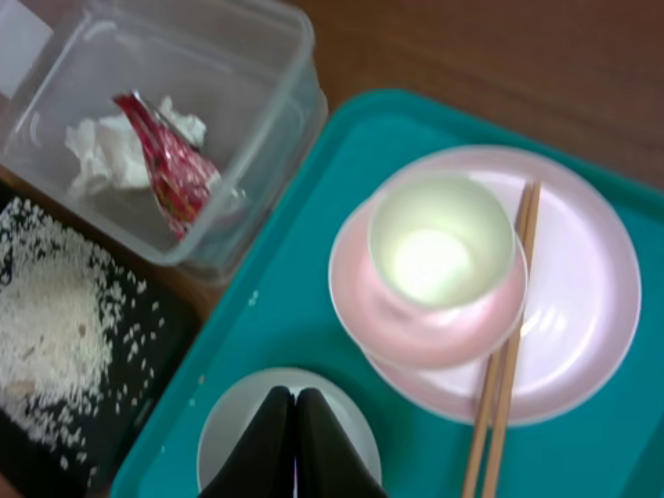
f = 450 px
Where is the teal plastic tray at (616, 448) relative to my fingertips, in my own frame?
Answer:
right by 200 mm, then down by 157 mm, then forward by 129 mm
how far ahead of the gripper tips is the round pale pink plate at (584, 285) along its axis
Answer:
about 177 mm
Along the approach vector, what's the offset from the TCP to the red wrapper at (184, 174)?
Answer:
about 287 mm
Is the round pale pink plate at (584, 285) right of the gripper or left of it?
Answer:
right
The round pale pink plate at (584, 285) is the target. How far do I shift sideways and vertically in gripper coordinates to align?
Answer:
right by 184 mm, then down by 69 mm
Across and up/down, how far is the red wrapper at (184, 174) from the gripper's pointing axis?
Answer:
left by 91 mm, then down by 28 mm
